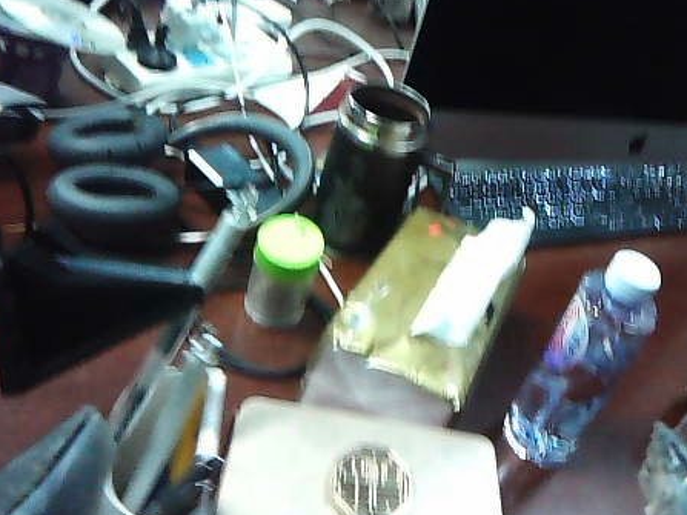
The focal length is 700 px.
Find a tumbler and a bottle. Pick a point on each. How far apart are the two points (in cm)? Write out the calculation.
Tumbler: at (371, 166), depth ≈ 60.2 cm
Bottle: at (584, 357), depth ≈ 48.0 cm
Difference across the image ≈ 20.5 cm
Depth difference = 60.2 - 48.0 = 12.2 cm
Straight-line distance = √(difference across the image² + depth difference²) = √(20.5² + 12.2²) = 23.9 cm
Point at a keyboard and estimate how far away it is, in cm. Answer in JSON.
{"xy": [584, 197], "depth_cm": 87.4}
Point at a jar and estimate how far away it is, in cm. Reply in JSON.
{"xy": [282, 271], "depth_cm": 52.4}
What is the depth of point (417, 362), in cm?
46.3
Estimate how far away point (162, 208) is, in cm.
57.5
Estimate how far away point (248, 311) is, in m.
0.570
